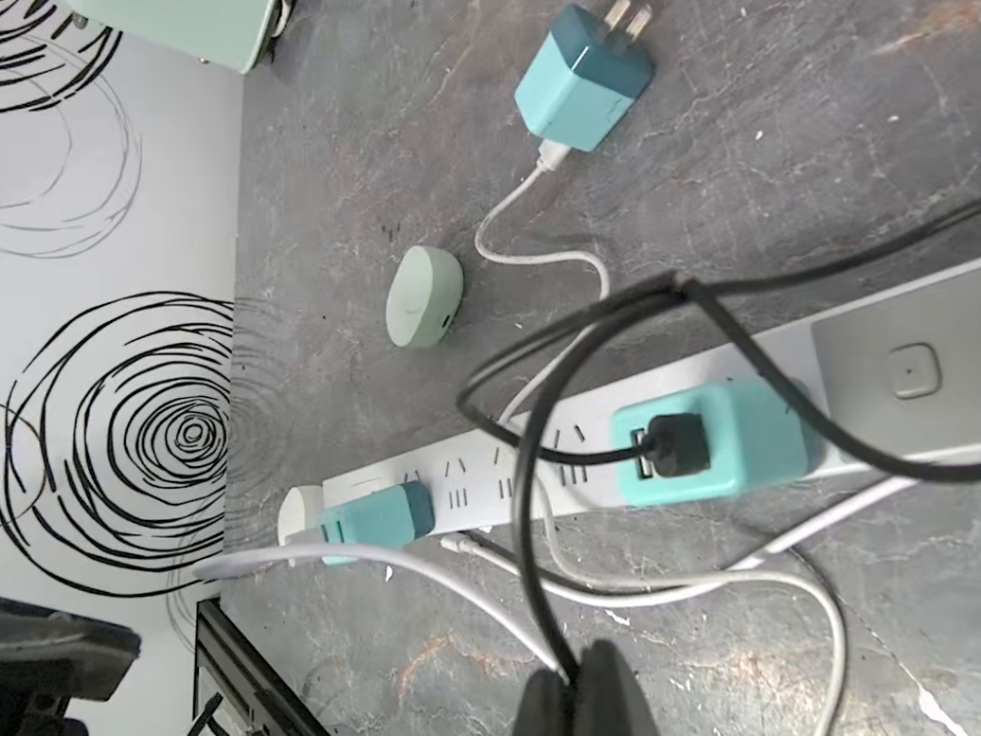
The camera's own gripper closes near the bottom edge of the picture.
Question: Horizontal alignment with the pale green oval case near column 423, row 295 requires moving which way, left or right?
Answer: Easy: left.

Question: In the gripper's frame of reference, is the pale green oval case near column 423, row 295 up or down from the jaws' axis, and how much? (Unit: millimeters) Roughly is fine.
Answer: It's 47 millimeters down in the gripper's frame.

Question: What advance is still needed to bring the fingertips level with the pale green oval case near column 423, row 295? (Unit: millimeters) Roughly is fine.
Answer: About 266 millimeters, forward only.

